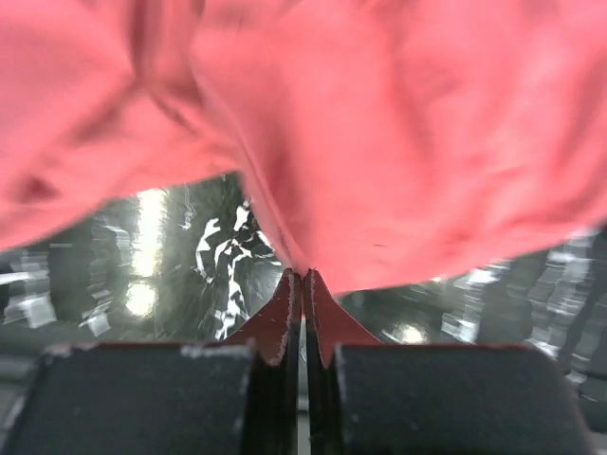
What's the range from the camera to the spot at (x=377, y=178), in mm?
It's 203 millimetres away.

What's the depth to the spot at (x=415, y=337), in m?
Somewhere near 0.251 metres.

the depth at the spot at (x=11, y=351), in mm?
228 millimetres from the camera.

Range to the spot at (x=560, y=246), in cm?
Maybe 24.6 centimetres.

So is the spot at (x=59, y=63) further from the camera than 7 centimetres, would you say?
yes

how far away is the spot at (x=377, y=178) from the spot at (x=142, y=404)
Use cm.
About 18.5 centimetres.

